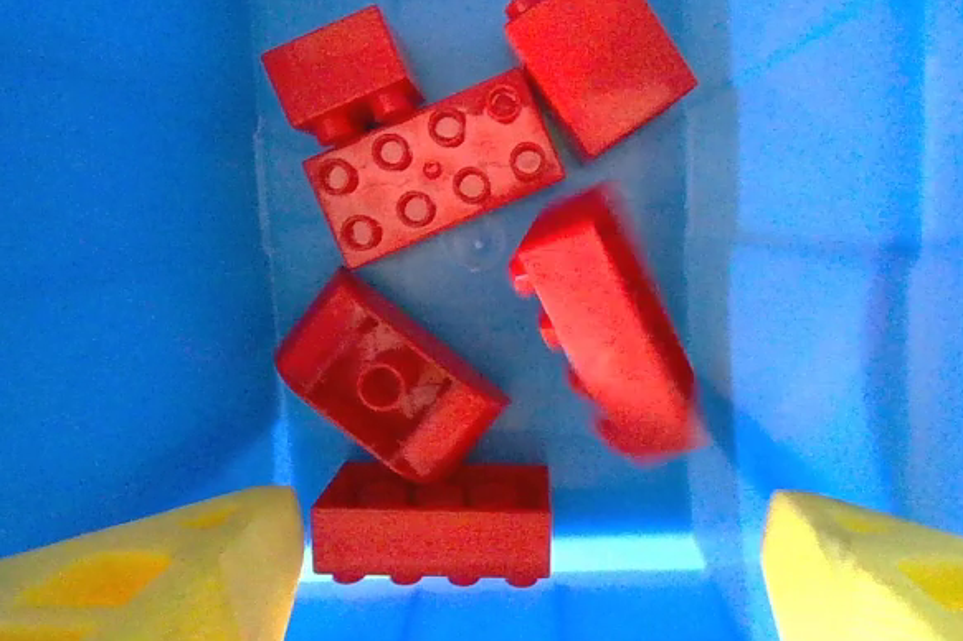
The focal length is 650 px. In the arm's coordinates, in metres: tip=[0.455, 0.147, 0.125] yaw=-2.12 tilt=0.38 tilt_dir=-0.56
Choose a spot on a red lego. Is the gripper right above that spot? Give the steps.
Red lego: pixel (588, 40)
Going straight down, the gripper lands at: (531, 370)
Gap right in the image ≈ 0.013 m
Gap up in the image ≈ 0.089 m
Image right, in the arm's axes = (cos(yaw), sin(yaw)) = (cos(-2.12), sin(-2.12)) = (-0.522, -0.853)
Image up, in the arm's axes = (-sin(yaw), cos(yaw)) = (0.853, -0.522)
Move = gap right × image right + gap up × image up = 0.013 × (-0.522, -0.853) + 0.089 × (0.853, -0.522) = (0.069, -0.058) m
Goal = tip + move = (0.455, 0.147) + (0.069, -0.058) = (0.524, 0.089) m
Length of the move = √(0.069² + (-0.058)²) = 0.090 m
Lined up (within 0.02 m)? 0.090 ≥ 0.02, so no
